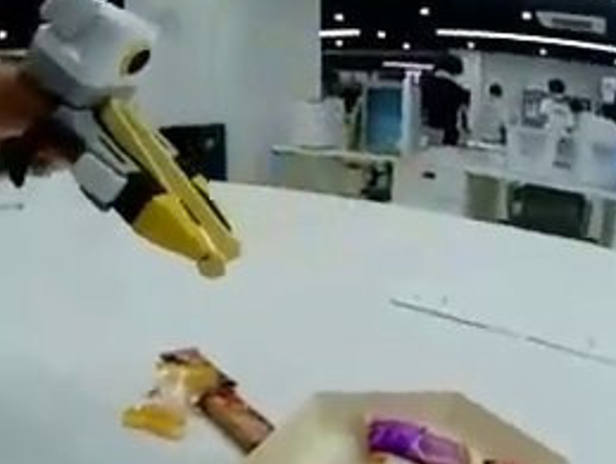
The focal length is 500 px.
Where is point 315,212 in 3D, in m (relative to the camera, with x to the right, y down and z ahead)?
(0.016, -0.043, 1.135)

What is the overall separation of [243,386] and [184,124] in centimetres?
280.1

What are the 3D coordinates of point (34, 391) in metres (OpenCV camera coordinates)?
(-0.229, 0.133, 0.364)

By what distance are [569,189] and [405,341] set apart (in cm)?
206.2

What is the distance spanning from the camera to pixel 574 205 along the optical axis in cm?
289.3

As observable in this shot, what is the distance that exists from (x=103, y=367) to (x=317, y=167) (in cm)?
291.4

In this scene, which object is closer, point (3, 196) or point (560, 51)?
point (3, 196)

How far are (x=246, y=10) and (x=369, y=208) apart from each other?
2.142 m

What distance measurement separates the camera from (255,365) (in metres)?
0.447

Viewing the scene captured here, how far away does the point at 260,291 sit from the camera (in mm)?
638

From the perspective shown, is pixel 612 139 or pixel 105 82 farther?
pixel 612 139

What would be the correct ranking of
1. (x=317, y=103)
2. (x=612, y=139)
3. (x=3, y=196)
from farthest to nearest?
(x=317, y=103) → (x=612, y=139) → (x=3, y=196)

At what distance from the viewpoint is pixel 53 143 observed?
0.967ft

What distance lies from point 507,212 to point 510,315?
2.793 metres

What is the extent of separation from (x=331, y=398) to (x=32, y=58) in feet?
1.036

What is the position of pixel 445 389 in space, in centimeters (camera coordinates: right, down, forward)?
(12.7, 13.6, 42.3)

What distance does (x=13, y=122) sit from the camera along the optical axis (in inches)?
11.54

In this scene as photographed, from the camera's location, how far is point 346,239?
0.924m

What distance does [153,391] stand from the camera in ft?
1.214

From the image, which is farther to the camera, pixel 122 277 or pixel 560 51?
pixel 560 51

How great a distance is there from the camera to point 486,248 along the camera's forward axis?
92.0 cm

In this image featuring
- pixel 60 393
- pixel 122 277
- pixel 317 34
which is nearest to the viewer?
pixel 60 393

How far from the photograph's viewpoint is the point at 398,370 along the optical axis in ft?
1.489
